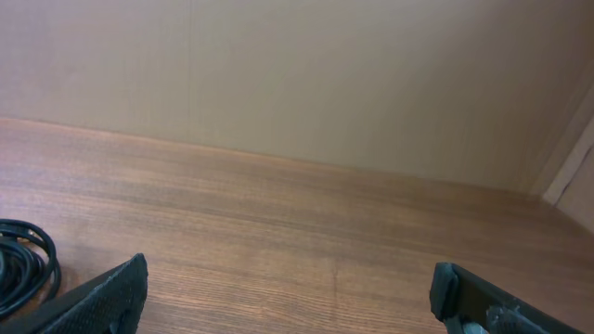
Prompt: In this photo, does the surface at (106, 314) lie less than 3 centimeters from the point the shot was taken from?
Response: No.

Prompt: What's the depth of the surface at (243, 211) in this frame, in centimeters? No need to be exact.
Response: About 44 centimeters.

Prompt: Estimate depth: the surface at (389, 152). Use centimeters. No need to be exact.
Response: About 63 centimeters.

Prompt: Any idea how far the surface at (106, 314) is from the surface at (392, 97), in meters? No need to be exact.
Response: About 0.58 meters.

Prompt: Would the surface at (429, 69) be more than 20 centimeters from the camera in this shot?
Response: Yes.

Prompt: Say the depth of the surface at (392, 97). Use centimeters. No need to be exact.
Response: About 58 centimeters.

